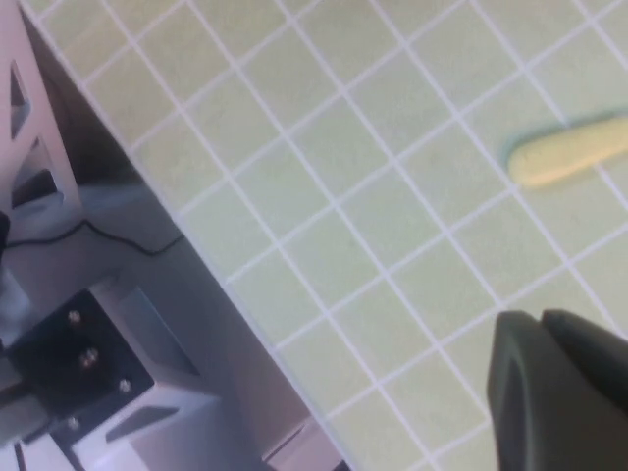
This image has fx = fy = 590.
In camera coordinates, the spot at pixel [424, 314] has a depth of 32.2 cm.
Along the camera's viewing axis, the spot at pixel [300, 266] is 33.4 cm out.
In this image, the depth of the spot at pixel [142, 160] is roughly 34.8 cm.
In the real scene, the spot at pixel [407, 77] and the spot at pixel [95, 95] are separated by 18.1 cm, point to point.
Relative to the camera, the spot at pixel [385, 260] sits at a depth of 32.5 cm.
